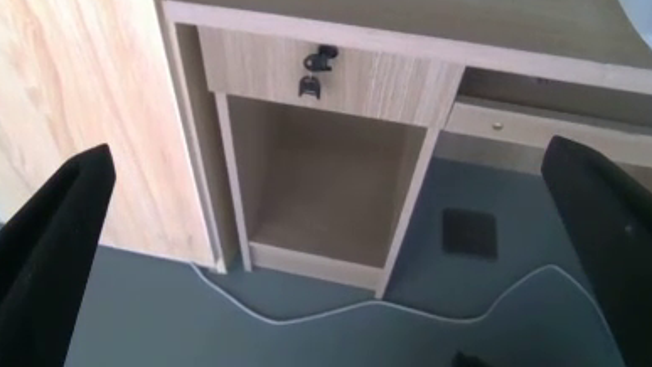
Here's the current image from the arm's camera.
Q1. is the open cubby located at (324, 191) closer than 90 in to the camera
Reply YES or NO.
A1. YES

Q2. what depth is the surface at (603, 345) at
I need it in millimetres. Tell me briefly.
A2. The surface at (603, 345) is at a depth of 1128 mm.

